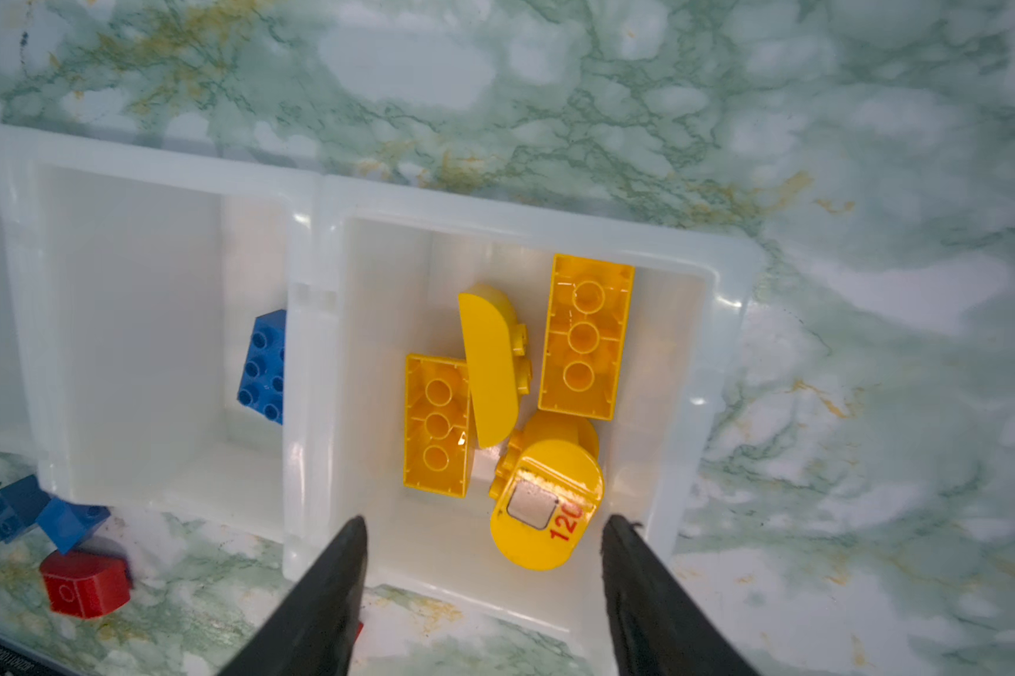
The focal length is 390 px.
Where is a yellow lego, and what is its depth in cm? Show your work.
Position in the image: (590, 288)
Opposite edges: (546, 331), (623, 343)
Apparent size = sqrt((623 - 546)^2 + (343 - 331)^2) = 78 px
Physical size: about 3.1 cm
Depth = focal length * physical size / apparent size = 390 * 3.1 / 78 = 15.5 cm
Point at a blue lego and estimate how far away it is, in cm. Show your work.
Position in the image: (261, 381)
Opposite edges: (259, 412), (264, 315)
Apparent size = sqrt((264 - 259)^2 + (412 - 315)^2) = 97 px
Physical size: about 5.0 cm
Depth = focal length * physical size / apparent size = 390 * 5.0 / 97 = 20.1 cm
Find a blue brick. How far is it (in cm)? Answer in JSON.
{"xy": [70, 523], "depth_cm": 27.4}
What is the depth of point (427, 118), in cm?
18.2
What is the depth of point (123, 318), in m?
0.172
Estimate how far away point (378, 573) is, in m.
0.183
